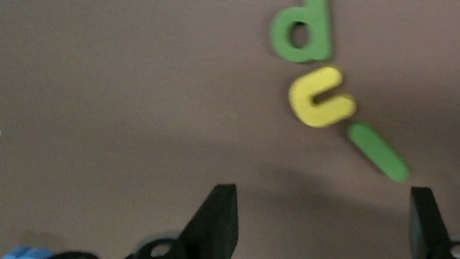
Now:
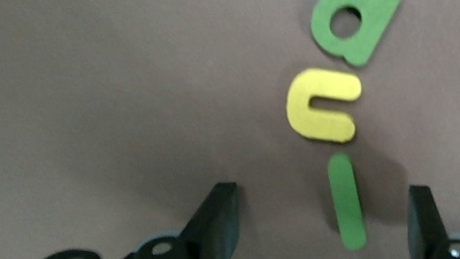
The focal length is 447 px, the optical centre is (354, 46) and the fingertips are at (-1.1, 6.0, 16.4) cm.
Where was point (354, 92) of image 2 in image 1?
[338, 78]
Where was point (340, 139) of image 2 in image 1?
[349, 115]
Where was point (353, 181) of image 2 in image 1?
[373, 136]
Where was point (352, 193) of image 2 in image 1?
[380, 145]
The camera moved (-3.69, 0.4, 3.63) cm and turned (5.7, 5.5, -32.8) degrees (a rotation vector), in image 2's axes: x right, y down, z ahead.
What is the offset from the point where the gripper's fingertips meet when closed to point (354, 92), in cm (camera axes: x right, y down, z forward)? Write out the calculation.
Match in image 1: (338, 78)
Lens distortion: small
With the camera's turn undone = (338, 78) rotated by (-5.7, -5.5, 32.8) degrees = (269, 95)
Shift in x = 269 - 354 = -85 px
Pixels from centre = 269 - 354 = -85 px
Depth = (focal length · move right - pixels from centre · move ahead) / shift = (447 · (-3.69) - (-85) · 3.63) / (-85) = (-1649.43 - (-308.55)) / (-85) = -1340.88 / (-85) = 15.8 cm
Right of the camera = (x - centre x) · depth / focal length = (354 - 354) · 15.8 / 447 = 0.0 cm
Down from the camera = (y - centre y) · depth / focal length = (92 - 46) · 15.8 / 447 = 1.6 cm
From the fingertips = (right, down, depth) - fingertips = (0.0, 1.6, 15.8) - (-1.1, 6.0, 16.4) = (1.1, -4.4, -0.6) cm
If I closed now, would that point be between the fingertips? no
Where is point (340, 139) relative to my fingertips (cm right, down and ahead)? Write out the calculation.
Match in image 1: (349, 115)
Lens distortion: small
With the camera's turn undone = (349, 115) rotated by (-5.7, -5.5, 32.8) degrees = (257, 133)
Shift in x = 257 - 340 = -83 px
Pixels from centre = 257 - 354 = -97 px
Depth = (focal length · move right - pixels from centre · move ahead) / shift = (447 · (-3.69) - (-97) · 3.63) / (-83) = (-1649.43 - (-352.11)) / (-83) = -1297.32 / (-83) = 15.6 cm
Right of the camera = (x - centre x) · depth / focal length = (340 - 354) · 15.6 / 447 = -0.5 cm
Down from the camera = (y - centre y) · depth / focal length = (139 - 46) · 15.6 / 447 = 3.2 cm
From the fingertips = (right, down, depth) - fingertips = (-0.5, 3.2, 15.6) - (-1.1, 6.0, 16.4) = (0.6, -2.8, -0.8) cm
If I closed now, would that point be between the fingertips? no
